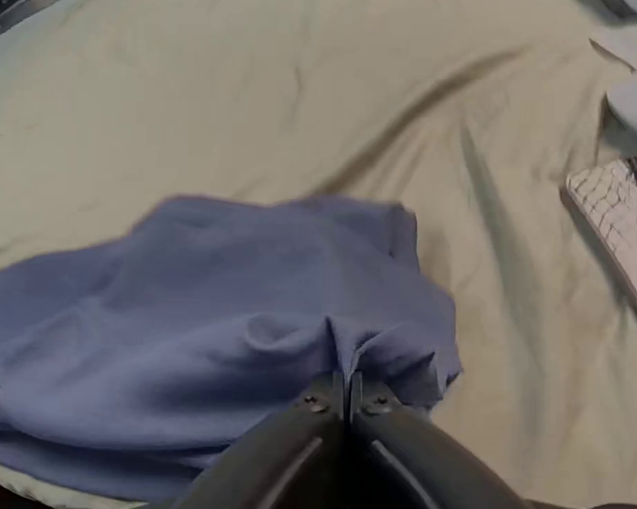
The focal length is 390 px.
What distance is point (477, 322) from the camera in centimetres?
17.7

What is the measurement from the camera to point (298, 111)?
28.1 cm

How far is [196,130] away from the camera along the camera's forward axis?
0.298 m

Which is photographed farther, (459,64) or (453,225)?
(459,64)

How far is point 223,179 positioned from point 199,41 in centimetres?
23.5

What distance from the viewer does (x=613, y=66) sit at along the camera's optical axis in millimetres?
238

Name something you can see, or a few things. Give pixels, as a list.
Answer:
- shirt (146, 342)

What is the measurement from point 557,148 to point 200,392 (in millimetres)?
243

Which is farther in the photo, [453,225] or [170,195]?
[170,195]

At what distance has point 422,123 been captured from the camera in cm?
24.8

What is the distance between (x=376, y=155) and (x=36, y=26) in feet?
3.585

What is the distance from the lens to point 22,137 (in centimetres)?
38.8

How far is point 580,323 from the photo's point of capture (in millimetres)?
163

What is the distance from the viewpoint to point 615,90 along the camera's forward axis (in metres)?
0.210

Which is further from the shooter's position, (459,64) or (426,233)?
(459,64)

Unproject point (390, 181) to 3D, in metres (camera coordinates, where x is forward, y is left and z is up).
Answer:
(0.230, -0.043, 0.043)

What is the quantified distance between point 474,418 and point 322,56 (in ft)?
0.983

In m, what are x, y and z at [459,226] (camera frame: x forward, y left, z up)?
(0.204, -0.076, 0.014)
